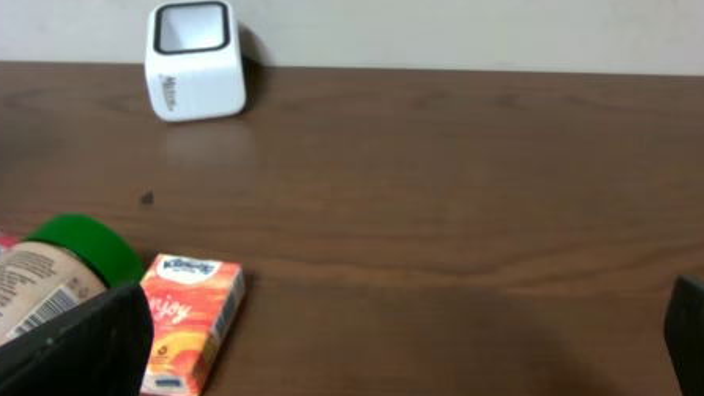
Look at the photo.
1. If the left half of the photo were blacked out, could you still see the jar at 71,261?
no
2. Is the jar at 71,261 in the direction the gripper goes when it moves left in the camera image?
yes
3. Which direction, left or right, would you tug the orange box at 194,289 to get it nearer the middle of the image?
right
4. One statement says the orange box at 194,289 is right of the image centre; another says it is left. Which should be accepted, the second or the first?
the second
